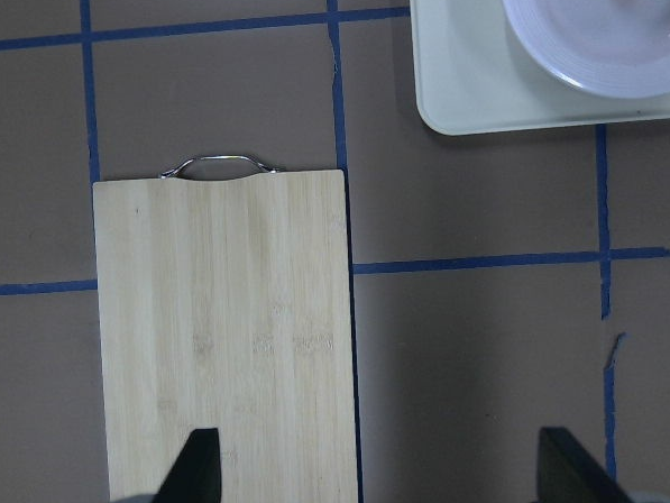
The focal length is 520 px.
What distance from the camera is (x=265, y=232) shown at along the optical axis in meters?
0.496

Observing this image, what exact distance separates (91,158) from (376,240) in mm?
290

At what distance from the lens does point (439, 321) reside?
0.495 metres

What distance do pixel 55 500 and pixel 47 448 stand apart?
5.3cm

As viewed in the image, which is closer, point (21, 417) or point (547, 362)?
point (547, 362)

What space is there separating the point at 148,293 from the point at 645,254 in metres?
0.467

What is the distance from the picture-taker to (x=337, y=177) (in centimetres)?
49.2

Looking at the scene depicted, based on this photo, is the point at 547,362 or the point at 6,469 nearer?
the point at 547,362

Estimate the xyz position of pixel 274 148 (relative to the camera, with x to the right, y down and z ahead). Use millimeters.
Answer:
(-58, -99, 500)

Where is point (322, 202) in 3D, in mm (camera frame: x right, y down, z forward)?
(-12, -46, 493)

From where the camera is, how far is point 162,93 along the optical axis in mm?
504

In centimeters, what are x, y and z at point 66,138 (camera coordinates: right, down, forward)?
(-26.3, -11.1, 51.1)

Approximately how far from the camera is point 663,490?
1.593ft

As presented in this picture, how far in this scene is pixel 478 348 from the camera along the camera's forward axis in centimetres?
49.2

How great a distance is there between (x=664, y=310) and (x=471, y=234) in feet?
0.619

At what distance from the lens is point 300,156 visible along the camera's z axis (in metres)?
0.499

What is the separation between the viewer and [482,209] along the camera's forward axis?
1.603ft

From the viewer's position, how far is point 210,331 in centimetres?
50.1

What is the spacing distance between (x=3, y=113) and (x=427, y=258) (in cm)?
43.9

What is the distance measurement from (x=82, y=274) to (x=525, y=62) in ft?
1.541
